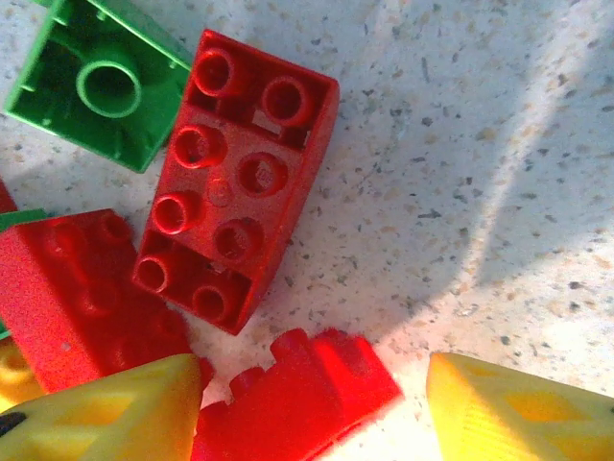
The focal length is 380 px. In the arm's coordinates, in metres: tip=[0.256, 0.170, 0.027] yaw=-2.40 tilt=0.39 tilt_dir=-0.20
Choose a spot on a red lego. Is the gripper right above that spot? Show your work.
Red lego: at (250, 138)
Going straight down, the gripper lands at: (313, 373)
Gap right in the image ≈ -0.012 m
Gap up in the image ≈ 0.057 m
Image right, in the arm's axes = (cos(yaw), sin(yaw)) = (cos(-2.40), sin(-2.40)) = (-0.737, -0.675)
Image up, in the arm's axes = (-sin(yaw), cos(yaw)) = (0.675, -0.737)
Move = gap right × image right + gap up × image up = -0.012 × (-0.737, -0.675) + 0.057 × (0.675, -0.737) = (0.047, -0.034) m
Goal = tip + move = (0.256, 0.170) + (0.047, -0.034) = (0.303, 0.136) m
Length of the move = √(0.047² + (-0.034)²) = 0.058 m
Lined up (within 0.02 m)? 0.058 ≥ 0.02, so no
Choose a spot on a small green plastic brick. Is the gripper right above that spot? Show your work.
Small green plastic brick: at (103, 77)
Going straight down, the gripper lands at: (313, 373)
Gap right in the image ≈ -0.050 m
Gap up in the image ≈ 0.073 m
Image right, in the arm's axes = (cos(yaw), sin(yaw)) = (cos(-2.40), sin(-2.40)) = (-0.737, -0.675)
Image up, in the arm's axes = (-sin(yaw), cos(yaw)) = (0.675, -0.737)
Move = gap right × image right + gap up × image up = -0.050 × (-0.737, -0.675) + 0.073 × (0.675, -0.737) = (0.086, -0.020) m
Goal = tip + move = (0.256, 0.170) + (0.086, -0.020) = (0.342, 0.150) m
Length of the move = √(0.086² + (-0.020)²) = 0.088 m
Lined up (within 0.02 m)? 0.088 ≥ 0.02, so no
